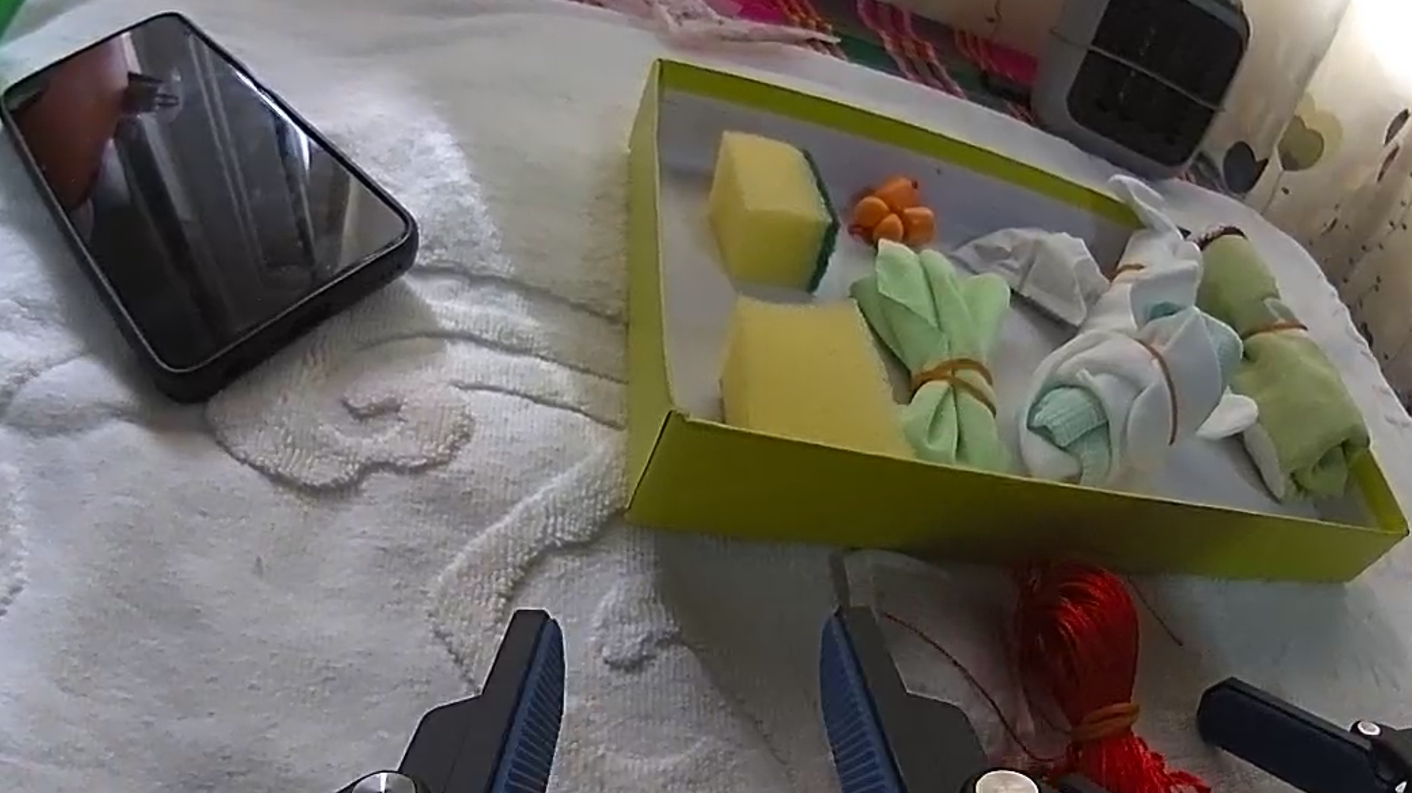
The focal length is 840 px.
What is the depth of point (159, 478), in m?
0.150
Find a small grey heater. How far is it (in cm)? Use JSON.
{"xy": [1146, 48], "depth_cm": 38.4}
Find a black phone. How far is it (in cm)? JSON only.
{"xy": [209, 213], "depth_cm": 18.4}
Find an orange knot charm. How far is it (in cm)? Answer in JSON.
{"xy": [889, 213], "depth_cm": 25.9}
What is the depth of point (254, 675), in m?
0.132
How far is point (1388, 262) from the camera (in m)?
0.700
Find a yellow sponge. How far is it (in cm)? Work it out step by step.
Location: (806, 372)
Edge pixels: (723, 358), (887, 380)
Size in pixels = sqrt((887 - 723)**2 + (380 - 358)**2) = 165 px
True size ~ 3.6 cm
Distance = focal length * true size / size in pixels = 840 * 3.6 / 165 = 18.3 cm
